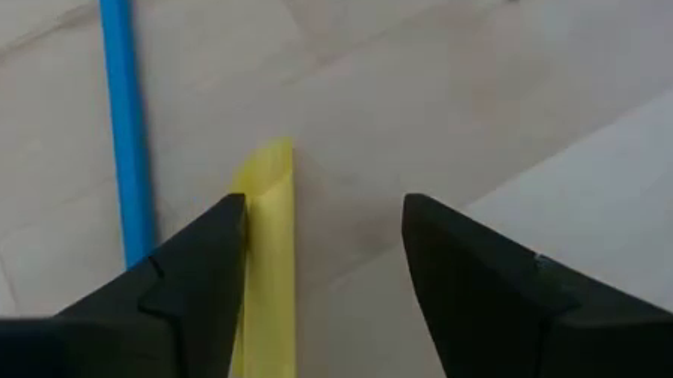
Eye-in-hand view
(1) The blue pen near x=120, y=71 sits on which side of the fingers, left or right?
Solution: left
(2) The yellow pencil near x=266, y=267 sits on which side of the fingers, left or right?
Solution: left
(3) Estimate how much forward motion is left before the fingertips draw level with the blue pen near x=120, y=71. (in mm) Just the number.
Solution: 19
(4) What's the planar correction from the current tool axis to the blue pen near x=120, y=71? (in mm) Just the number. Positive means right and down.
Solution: (-50, -30)
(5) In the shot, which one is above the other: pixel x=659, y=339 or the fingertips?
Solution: the fingertips
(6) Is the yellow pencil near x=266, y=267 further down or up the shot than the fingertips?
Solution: down
